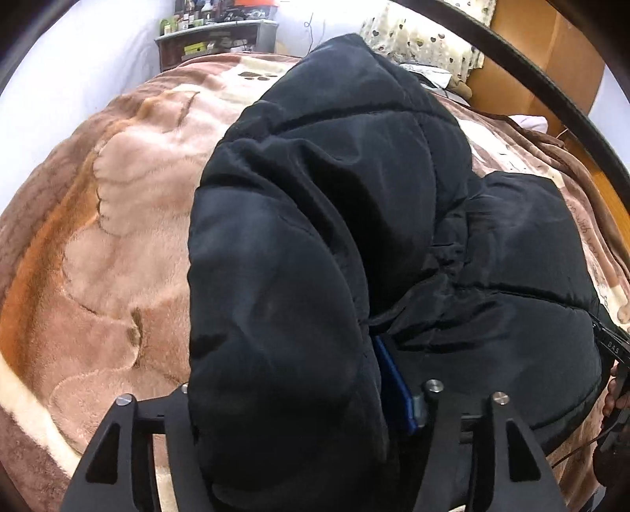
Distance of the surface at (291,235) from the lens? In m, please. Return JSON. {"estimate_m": 0.076}
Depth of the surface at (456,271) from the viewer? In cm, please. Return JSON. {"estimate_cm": 14.3}
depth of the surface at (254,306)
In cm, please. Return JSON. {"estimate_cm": 6.6}
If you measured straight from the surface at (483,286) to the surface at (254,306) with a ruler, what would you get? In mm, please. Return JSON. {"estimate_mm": 147}
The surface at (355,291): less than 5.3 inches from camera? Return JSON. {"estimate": true}
